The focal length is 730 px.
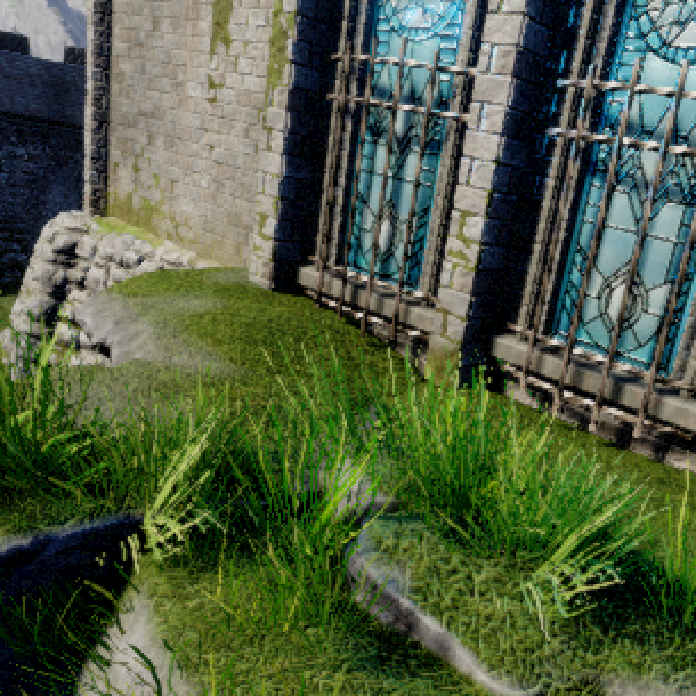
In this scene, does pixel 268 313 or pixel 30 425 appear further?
pixel 268 313

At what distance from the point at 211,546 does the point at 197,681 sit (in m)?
0.93

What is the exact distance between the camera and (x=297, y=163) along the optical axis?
29.5 ft

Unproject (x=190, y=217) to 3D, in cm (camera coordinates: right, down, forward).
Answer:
(-210, -177, 1112)

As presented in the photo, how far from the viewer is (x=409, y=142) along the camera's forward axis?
26.6 feet

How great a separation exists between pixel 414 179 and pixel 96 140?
6.47 metres

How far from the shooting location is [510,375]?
23.7 feet

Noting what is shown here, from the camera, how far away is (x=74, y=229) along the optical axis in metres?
12.5

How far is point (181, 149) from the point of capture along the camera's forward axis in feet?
36.4

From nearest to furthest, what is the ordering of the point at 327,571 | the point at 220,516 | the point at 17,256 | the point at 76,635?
the point at 327,571 < the point at 76,635 < the point at 220,516 < the point at 17,256

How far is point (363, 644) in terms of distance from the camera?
132 inches

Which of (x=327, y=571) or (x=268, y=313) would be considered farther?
(x=268, y=313)

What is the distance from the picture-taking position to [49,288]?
12.6m

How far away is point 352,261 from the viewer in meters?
8.88

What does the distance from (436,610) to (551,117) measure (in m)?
4.93

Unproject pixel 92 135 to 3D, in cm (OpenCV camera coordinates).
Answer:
(-378, -318, 1252)

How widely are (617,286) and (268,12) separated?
18.6 feet

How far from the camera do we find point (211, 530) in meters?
3.95

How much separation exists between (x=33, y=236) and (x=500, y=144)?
121 ft

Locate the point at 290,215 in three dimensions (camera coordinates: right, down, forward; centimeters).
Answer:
(-59, -152, 915)

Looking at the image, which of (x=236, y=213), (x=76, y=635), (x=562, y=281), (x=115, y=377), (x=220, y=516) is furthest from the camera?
(x=236, y=213)

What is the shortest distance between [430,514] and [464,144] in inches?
168

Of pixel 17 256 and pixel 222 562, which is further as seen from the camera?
pixel 17 256
